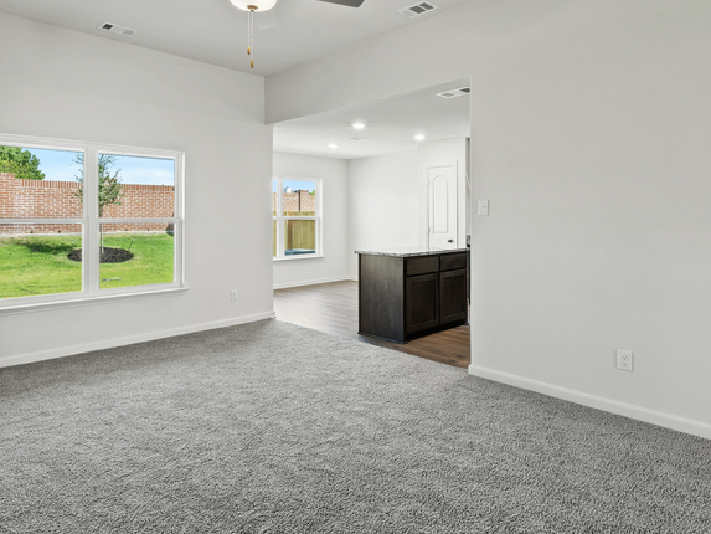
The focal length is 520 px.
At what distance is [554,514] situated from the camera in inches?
83.7

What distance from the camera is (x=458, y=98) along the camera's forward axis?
5.29 m

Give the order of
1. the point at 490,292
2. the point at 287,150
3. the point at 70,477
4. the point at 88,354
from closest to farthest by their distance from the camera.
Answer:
the point at 70,477 < the point at 490,292 < the point at 88,354 < the point at 287,150

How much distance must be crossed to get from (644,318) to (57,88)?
15.5ft

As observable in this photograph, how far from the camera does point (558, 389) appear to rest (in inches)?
136

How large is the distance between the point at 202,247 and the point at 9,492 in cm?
324

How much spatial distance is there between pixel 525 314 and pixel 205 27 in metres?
3.42

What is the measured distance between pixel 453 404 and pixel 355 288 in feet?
18.4

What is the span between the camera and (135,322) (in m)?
4.90

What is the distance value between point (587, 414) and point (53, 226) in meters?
4.35

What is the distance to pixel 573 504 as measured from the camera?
7.21 feet

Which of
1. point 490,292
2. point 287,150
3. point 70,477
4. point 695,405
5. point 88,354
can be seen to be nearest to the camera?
point 70,477

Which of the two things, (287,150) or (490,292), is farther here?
(287,150)

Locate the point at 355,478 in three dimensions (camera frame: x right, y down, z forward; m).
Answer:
(0.00, 0.94, 2.42)

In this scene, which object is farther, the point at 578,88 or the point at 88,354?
the point at 88,354

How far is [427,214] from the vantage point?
27.5ft

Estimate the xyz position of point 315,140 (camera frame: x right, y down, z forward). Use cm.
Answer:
(-61, -195, 776)

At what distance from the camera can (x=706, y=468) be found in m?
2.52

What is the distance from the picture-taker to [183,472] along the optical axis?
2.47 meters

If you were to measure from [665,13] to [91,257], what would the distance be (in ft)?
15.4

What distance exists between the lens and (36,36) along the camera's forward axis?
4.06 m

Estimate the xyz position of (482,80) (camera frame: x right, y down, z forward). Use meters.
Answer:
(0.92, -1.36, 3.64)

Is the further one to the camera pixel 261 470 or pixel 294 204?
pixel 294 204
